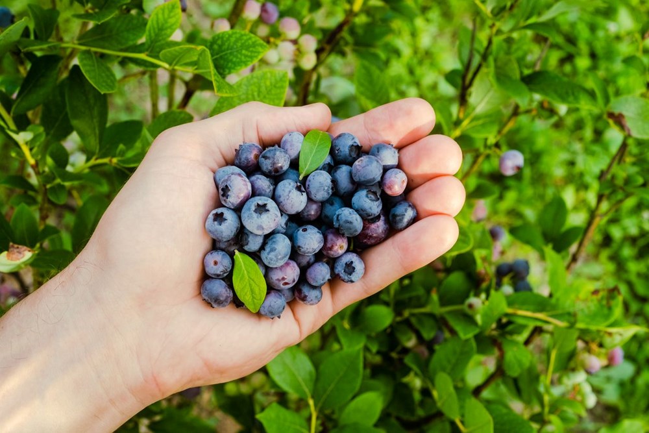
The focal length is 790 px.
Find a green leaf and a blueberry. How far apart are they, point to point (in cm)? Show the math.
Green leaf: pixel (86, 110), depth ≈ 35.9 cm
Blueberry: pixel (260, 215), depth ≈ 33.7 cm
Offset in the image plane ≈ 9.5 cm
Depth offset = 35.9 - 33.7 = 2.2 cm
Straight-line distance = √(offset in the image plane² + depth offset²) = √(9.5² + 2.2²) = 9.8 cm
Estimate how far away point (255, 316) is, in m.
0.357
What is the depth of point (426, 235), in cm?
35.1
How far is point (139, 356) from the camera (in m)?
0.350
